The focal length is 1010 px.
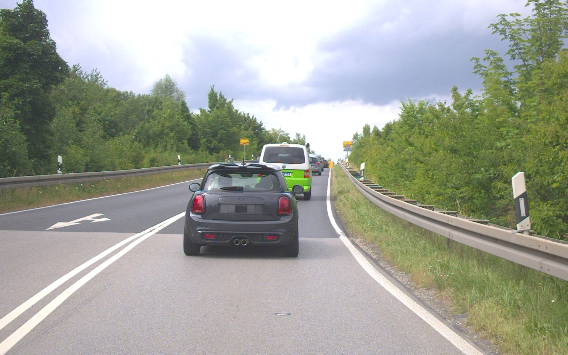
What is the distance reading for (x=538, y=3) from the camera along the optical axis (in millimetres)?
18441

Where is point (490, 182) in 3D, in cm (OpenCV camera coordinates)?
(372, 15, 1805)

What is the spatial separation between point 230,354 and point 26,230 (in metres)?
12.2

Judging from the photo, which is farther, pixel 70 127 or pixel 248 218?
pixel 70 127

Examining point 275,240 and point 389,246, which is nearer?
point 275,240

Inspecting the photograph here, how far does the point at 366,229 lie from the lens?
21078 millimetres

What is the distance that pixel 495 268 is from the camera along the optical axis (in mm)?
11914

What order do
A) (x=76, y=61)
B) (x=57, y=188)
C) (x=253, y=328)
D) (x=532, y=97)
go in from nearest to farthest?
(x=253, y=328)
(x=532, y=97)
(x=57, y=188)
(x=76, y=61)

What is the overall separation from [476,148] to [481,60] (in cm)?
213

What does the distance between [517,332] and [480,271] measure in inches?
148

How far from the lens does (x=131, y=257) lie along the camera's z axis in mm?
14961

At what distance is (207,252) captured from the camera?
15.1m

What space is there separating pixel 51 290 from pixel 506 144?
8.79m

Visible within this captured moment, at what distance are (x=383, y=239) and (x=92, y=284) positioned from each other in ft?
24.3

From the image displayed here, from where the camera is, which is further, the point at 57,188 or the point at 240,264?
the point at 57,188

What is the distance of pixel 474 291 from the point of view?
10.5m

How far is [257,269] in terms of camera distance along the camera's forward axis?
1362 cm

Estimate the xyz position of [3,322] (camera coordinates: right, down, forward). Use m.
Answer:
(-2.56, 1.36, 9.34)

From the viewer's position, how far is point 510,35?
1962 centimetres

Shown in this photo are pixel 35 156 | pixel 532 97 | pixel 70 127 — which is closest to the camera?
pixel 532 97

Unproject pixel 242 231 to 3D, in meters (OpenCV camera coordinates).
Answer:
(-0.57, 0.82, 14.49)

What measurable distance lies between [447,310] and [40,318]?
3.99 metres

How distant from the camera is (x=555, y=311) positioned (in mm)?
8236
